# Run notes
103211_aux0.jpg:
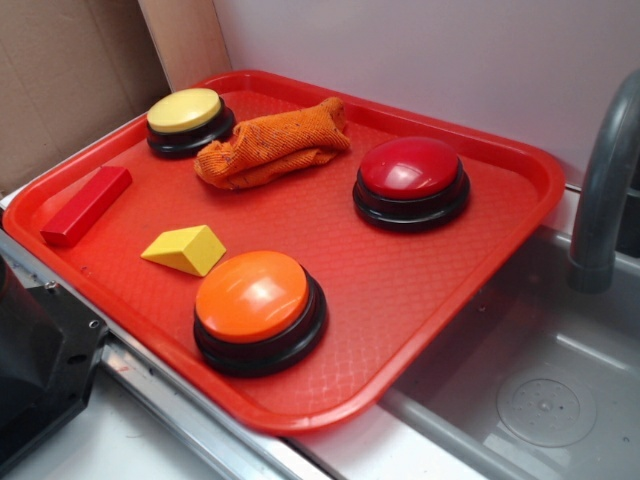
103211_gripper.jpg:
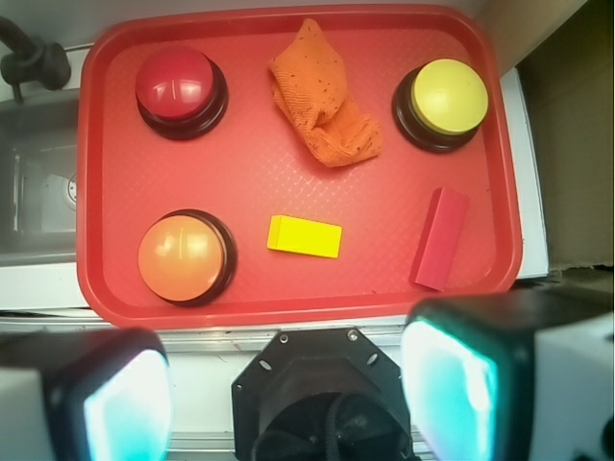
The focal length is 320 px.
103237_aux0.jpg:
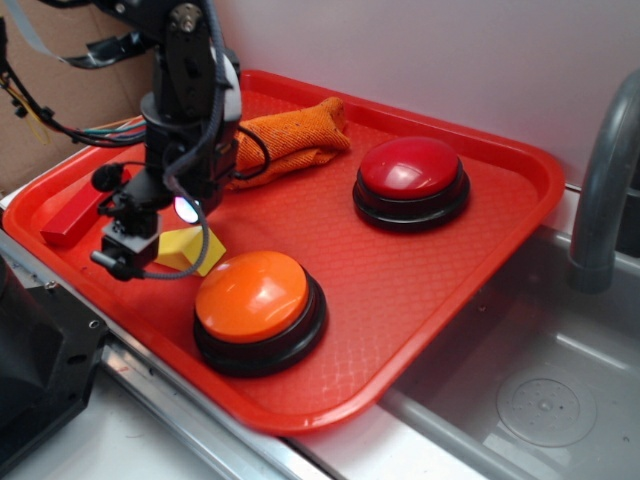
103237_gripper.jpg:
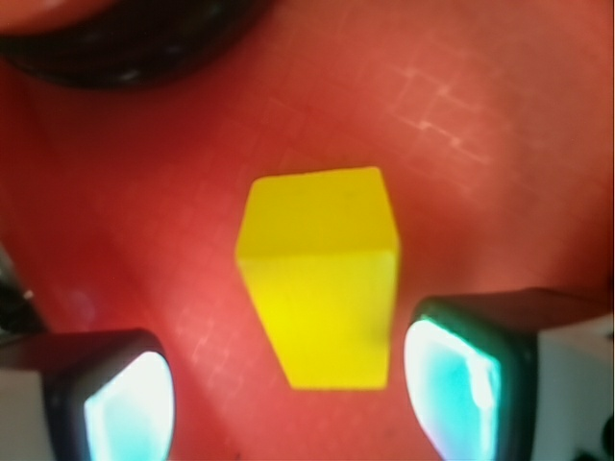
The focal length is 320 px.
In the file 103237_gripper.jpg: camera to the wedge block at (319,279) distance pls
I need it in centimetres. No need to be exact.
6 centimetres
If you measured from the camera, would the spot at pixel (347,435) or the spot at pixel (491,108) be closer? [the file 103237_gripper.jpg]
the spot at pixel (491,108)
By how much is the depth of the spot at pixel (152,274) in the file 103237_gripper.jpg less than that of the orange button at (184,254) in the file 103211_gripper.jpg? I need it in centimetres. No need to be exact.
16 centimetres
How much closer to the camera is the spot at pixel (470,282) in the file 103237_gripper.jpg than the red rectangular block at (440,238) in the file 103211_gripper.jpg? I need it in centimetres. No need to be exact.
20 centimetres
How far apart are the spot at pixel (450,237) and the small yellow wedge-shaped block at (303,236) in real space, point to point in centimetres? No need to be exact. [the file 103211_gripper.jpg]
14 centimetres
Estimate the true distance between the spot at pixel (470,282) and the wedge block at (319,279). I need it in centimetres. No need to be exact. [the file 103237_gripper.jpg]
5 centimetres
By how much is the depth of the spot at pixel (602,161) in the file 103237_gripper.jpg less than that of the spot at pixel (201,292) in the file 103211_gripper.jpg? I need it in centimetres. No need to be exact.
19 centimetres
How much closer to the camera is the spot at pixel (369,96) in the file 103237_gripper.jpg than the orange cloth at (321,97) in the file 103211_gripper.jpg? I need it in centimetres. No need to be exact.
20 centimetres
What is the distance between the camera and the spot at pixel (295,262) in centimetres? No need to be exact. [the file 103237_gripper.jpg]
6 centimetres
